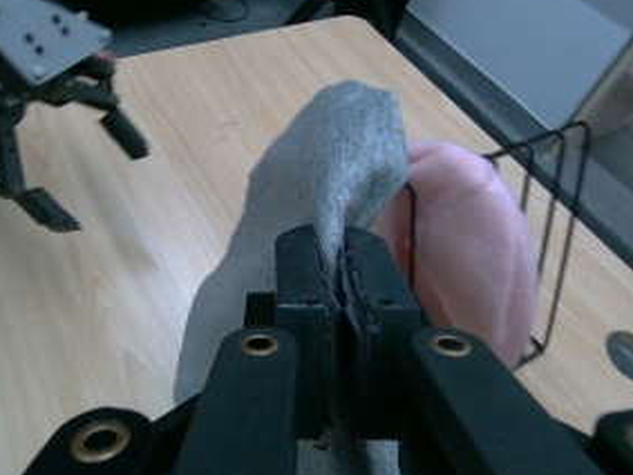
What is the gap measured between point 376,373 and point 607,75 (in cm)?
155.9

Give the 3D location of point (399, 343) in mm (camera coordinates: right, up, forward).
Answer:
(13, -16, 76)

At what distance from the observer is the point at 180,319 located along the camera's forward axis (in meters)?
0.382

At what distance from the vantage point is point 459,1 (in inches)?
63.75

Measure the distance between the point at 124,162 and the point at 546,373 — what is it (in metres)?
0.427

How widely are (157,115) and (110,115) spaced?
17.5 cm

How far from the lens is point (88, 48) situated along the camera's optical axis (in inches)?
10.82

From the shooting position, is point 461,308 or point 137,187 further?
point 137,187

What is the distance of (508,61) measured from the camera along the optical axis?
5.109 ft

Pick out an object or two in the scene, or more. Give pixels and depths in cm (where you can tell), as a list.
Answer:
- wire rack [555, 225]
- grey cloth [327, 157]
- pink cloth [466, 258]: 25.9 cm

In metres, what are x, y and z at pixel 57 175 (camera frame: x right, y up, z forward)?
(-0.243, 0.058, 0.440)

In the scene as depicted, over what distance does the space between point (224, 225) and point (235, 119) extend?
0.147 metres

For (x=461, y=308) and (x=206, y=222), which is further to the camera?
(x=206, y=222)

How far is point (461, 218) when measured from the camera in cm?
25.4

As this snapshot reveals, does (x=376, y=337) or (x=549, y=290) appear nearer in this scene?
(x=376, y=337)

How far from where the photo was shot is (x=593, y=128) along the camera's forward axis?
1575 millimetres

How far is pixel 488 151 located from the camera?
0.582m

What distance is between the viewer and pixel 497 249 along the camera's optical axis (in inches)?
9.80
